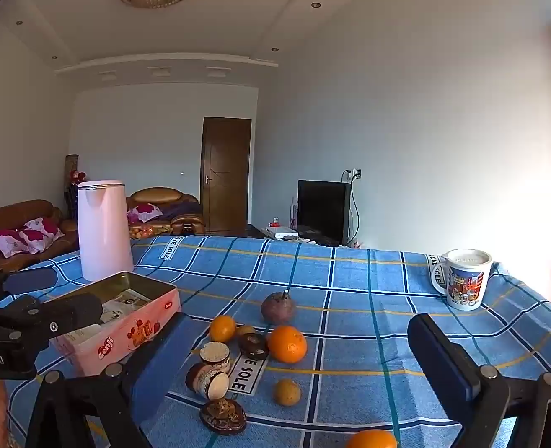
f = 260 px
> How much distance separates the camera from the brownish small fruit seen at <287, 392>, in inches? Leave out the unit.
7.9
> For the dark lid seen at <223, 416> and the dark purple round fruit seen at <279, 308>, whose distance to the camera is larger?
dark purple round fruit
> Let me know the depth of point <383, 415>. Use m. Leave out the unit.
0.174
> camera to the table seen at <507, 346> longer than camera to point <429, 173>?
no
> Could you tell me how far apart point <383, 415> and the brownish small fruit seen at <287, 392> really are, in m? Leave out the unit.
0.095
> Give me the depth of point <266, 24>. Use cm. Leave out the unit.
242.8
